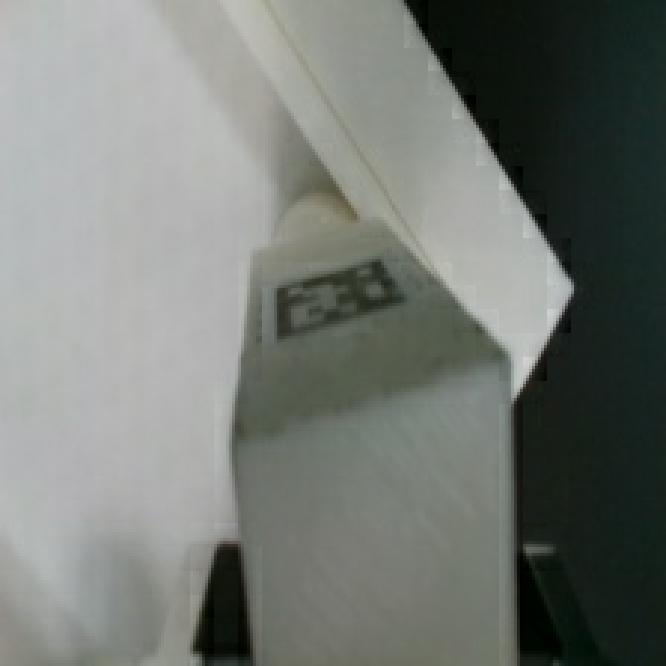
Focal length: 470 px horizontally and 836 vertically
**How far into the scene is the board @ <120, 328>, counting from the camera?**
approx. 0.147 m

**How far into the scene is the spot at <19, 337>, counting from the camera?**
approx. 0.147 m

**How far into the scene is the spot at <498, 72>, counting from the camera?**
approx. 0.136 m

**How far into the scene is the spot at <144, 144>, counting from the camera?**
approx. 0.138 m

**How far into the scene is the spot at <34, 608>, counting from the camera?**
approx. 0.162 m

